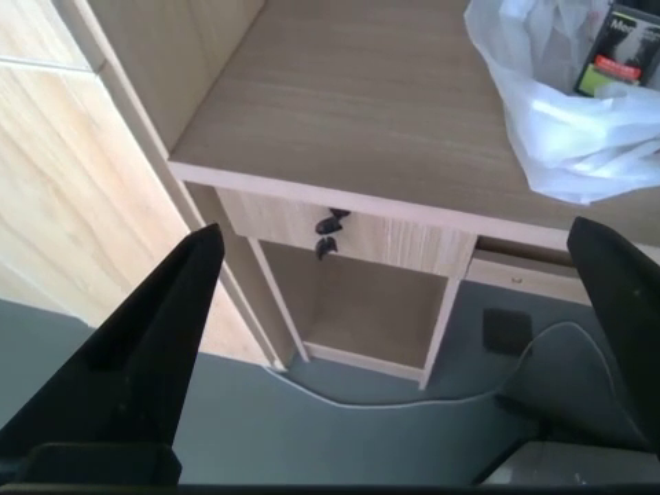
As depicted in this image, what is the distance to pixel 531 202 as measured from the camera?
38.8 centimetres

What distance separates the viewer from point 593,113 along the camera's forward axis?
32.2 centimetres

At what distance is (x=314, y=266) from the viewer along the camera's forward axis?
909 mm

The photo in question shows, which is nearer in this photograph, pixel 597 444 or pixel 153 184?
pixel 153 184

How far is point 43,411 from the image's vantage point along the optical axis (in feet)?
0.25

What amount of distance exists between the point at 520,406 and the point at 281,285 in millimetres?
593

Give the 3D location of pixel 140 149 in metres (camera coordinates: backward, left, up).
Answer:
(-0.429, 0.175, 0.091)

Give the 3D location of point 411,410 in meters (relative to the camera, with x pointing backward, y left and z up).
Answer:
(-0.953, -0.176, -0.349)

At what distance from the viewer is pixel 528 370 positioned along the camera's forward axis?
972 mm

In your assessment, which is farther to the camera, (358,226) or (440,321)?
(440,321)

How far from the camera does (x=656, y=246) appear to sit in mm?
354

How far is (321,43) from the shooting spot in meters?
0.54

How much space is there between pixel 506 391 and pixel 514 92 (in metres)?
0.77

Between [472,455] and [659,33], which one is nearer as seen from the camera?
[659,33]

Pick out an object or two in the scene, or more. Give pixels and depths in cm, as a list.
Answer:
- black lock (329,226): 45.2 cm

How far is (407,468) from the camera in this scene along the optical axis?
895mm

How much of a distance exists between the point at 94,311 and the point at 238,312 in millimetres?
383

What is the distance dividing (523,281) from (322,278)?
55.5 centimetres
